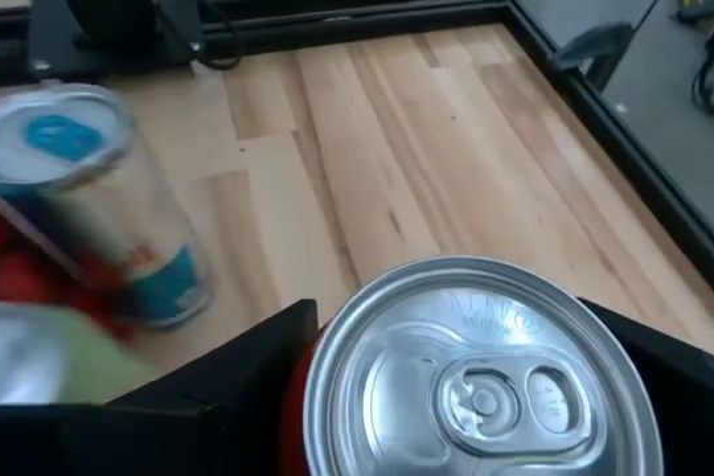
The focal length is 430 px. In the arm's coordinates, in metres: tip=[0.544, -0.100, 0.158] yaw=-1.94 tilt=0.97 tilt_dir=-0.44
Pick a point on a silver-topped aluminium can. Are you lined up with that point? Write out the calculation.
Silver-topped aluminium can: pixel (475, 381)
Spot straight below the gripper: (447, 314)
Gap right in the picture ~ -0.002 m
Gap up in the picture ~ -0.025 m
Picture right, in the arm's axes = (cos(yaw), sin(yaw)) = (cos(-1.94), sin(-1.94)) = (-0.361, -0.933)
Picture up, in the arm's axes = (-sin(yaw), cos(yaw)) = (0.933, -0.361)
Move = gap right * picture right + gap up * picture up = -0.002 * (-0.361, -0.933) + (-0.025) * (0.933, -0.361) = (-0.023, 0.011) m
Goal = tip + move = (0.544, -0.100) + (-0.023, 0.011) = (0.521, -0.089) m
Distance to move = sqrt((-0.023)**2 + 0.011**2) = 0.025 m
Lined up (within 0.02 m)? 0.025 >= 0.02, so no
